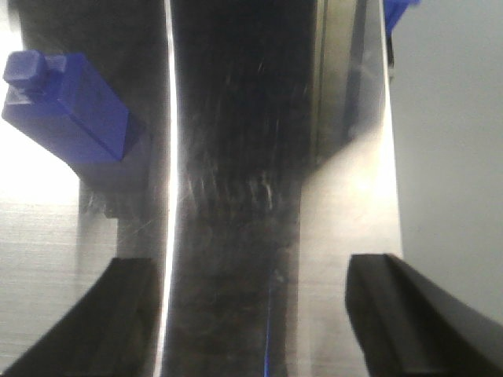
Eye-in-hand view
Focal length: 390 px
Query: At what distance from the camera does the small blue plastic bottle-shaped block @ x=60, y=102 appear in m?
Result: 0.226m.
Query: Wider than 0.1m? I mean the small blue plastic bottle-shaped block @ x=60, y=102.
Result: No.
